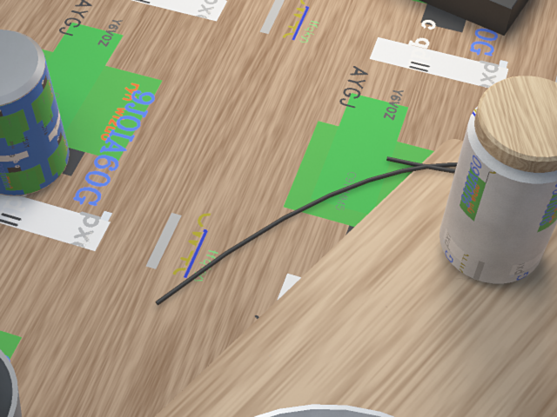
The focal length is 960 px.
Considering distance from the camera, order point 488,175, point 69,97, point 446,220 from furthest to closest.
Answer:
1. point 69,97
2. point 446,220
3. point 488,175

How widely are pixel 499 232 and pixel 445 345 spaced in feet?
0.29

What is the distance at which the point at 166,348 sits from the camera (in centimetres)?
66.3

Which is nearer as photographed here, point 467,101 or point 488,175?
point 488,175

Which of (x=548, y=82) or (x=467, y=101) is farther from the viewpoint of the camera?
(x=467, y=101)

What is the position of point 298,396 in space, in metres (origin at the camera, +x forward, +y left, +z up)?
(0.644, -0.014, -0.126)

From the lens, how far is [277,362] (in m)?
0.66

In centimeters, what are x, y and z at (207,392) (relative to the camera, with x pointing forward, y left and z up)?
(64.5, 4.8, -12.3)

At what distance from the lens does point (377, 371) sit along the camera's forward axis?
2.150 feet

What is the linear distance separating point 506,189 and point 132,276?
273mm

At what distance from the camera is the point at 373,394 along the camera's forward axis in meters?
0.65

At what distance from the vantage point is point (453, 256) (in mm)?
691

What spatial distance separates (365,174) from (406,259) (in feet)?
0.27

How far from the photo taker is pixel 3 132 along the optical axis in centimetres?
67.2

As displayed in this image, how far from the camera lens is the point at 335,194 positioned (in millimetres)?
738

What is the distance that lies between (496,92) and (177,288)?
0.853 feet

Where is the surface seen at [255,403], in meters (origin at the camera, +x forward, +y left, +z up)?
(0.641, 0.015, -0.130)

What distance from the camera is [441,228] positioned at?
70.4cm

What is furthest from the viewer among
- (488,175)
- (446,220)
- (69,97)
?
(69,97)

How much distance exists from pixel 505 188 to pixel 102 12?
42.2 cm

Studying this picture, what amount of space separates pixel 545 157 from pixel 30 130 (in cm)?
35.3

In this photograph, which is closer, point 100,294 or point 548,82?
point 548,82

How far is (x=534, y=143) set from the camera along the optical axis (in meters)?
0.58
